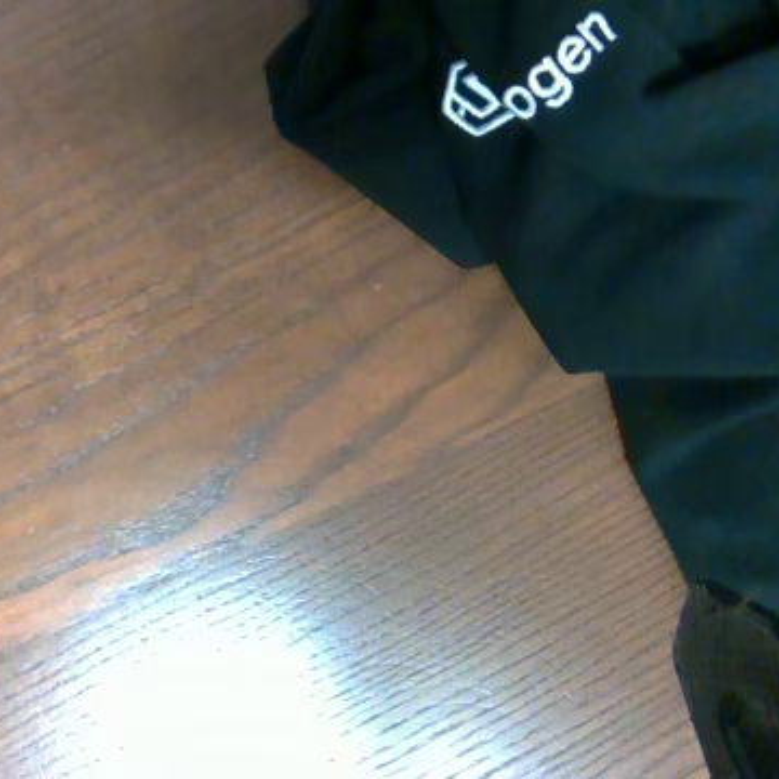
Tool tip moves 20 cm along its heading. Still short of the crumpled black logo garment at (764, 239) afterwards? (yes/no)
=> No
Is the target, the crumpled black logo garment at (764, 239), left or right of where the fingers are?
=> That's right.
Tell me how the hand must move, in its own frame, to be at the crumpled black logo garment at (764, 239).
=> Move 13.0 cm right, 2.5 cm up and 13.6 cm forward.
